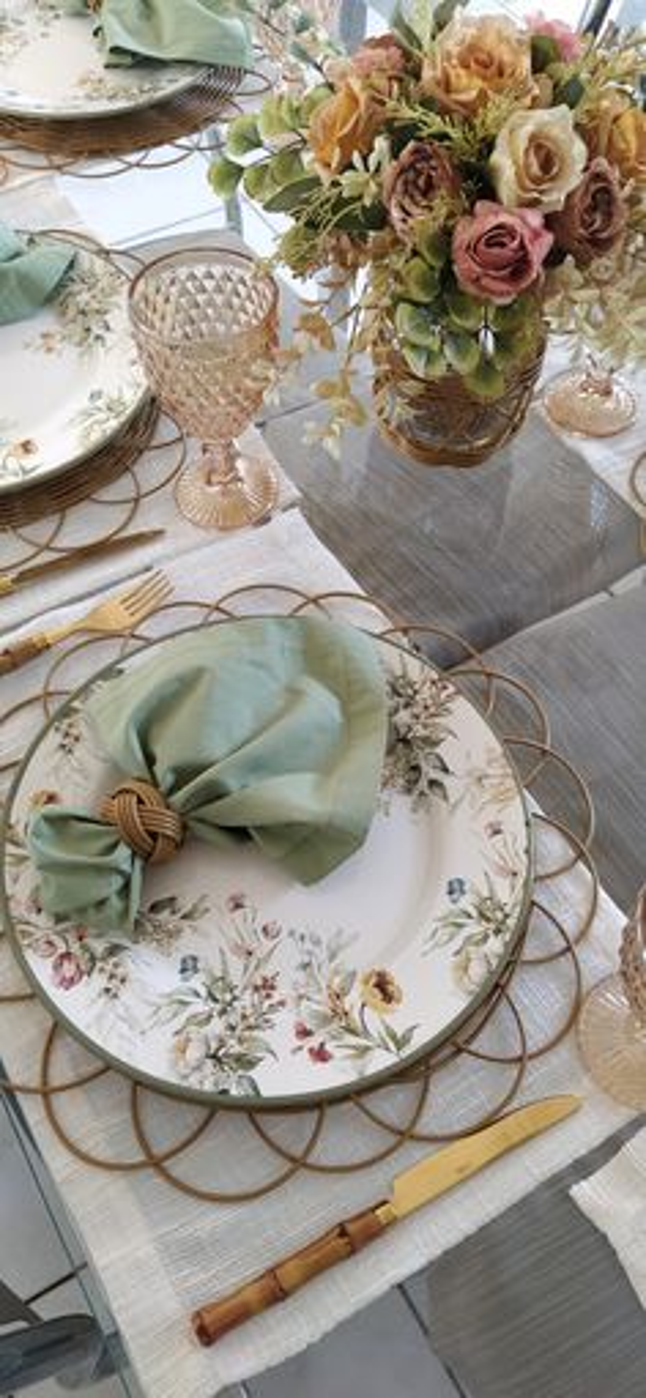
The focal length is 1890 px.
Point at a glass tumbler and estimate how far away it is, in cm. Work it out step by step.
Position in the image: (212, 373)
Edge pixels: (195, 250), (231, 526)
Span in the image = √((231 - 195)² + (526 - 250)²) = 278 px
Real span ≈ 16.9 cm
Distance = focal length · real span / span in the image = 1890 · 16.9 / 278 = 114.9 cm
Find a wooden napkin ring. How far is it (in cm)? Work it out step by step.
Position in the image: (143, 822)
Edge pixels: (116, 789), (173, 854)
Span in the image = √((173 - 116)² + (854 - 789)²) = 86 px
Real span ≈ 4.4 cm
Distance = focal length · real span / span in the image = 1890 · 4.4 / 86 = 96.7 cm
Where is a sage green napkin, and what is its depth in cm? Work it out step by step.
Position in the image: (228, 756)
Edge pixels: (39, 871), (379, 666)
Span in the image = √((379 - 39)² + (871 - 666)²) = 397 px
Real span ≈ 20.6 cm
Distance = focal length · real span / span in the image = 1890 · 20.6 / 397 = 98.1 cm
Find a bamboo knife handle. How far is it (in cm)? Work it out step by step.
Position in the image: (291, 1273)
Edge pixels: (195, 1333), (392, 1210)
Span in the image = √((392 - 195)² + (1333 - 1210)²) = 232 px
Real span ≈ 10.8 cm
Distance = focal length · real span / span in the image = 1890 · 10.8 / 232 = 88.0 cm
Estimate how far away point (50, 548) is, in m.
1.124
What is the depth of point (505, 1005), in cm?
95.6
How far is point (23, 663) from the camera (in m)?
1.072
